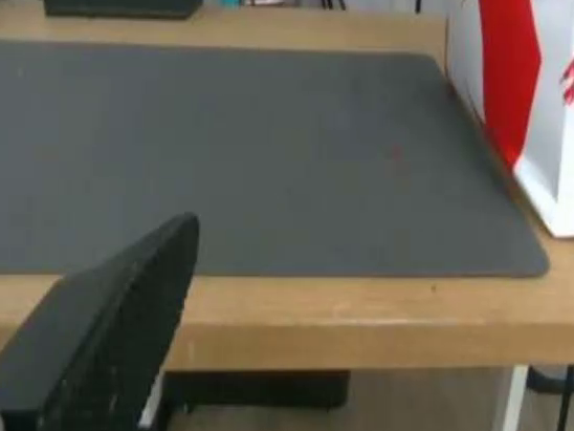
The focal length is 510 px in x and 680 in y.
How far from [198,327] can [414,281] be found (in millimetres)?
112

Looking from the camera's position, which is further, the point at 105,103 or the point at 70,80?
the point at 70,80

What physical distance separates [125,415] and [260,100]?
418 mm

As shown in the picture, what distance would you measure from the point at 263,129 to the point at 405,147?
120 millimetres

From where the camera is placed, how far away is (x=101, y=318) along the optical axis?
0.282ft

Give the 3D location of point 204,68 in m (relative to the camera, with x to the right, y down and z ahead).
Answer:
(-0.088, -0.121, 0.573)

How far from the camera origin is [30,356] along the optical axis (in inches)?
3.17

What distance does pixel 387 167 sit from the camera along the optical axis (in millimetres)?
377

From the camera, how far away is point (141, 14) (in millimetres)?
766

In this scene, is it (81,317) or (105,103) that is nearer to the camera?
(81,317)

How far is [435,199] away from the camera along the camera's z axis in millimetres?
335

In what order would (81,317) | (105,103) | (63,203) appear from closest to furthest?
(81,317)
(63,203)
(105,103)

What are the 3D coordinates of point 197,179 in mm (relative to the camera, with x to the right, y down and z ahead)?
(-61, -19, 367)

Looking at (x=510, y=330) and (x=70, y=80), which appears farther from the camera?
(x=70, y=80)

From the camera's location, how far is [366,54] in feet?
2.065

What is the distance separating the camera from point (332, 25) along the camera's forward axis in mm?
747

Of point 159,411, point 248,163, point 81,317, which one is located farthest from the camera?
point 159,411

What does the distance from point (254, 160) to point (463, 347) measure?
19.5 cm

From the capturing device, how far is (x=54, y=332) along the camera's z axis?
0.084 m

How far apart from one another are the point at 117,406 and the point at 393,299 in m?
0.190

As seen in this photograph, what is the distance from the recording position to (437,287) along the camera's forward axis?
0.265 metres

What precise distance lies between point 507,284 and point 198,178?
0.699 ft

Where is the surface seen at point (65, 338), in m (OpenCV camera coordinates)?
(-0.033, 0.014, 0.083)
